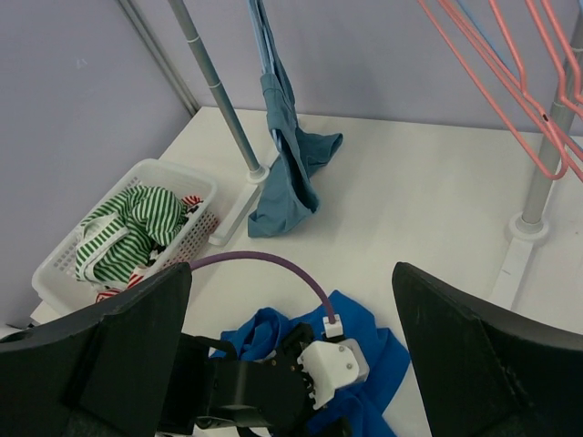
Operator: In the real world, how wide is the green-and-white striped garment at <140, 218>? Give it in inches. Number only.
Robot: 8.5
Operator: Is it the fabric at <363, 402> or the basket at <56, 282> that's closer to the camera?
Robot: fabric
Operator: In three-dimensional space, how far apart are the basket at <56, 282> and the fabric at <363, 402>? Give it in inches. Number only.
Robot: 24.3
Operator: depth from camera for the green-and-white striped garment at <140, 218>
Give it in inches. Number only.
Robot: 25.2
